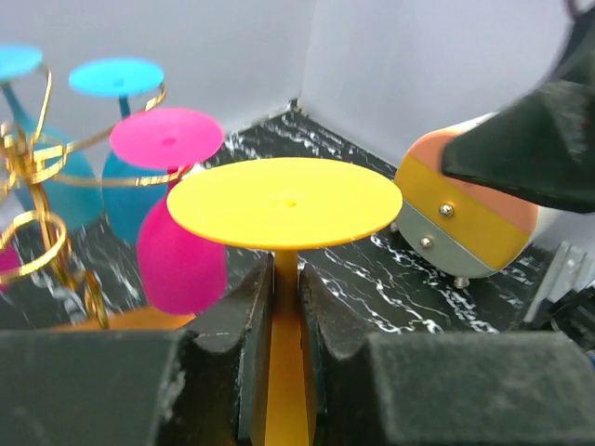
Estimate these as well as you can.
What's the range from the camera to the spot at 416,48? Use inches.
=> I'd say 30.0 in.
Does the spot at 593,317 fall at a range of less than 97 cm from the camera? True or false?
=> True.
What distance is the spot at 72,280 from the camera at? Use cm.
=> Estimated at 31.5 cm.
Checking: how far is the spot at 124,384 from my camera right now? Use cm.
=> 3.1 cm.
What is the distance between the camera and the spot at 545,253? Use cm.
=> 74.1 cm, roughly.
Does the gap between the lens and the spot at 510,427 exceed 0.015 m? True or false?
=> True.
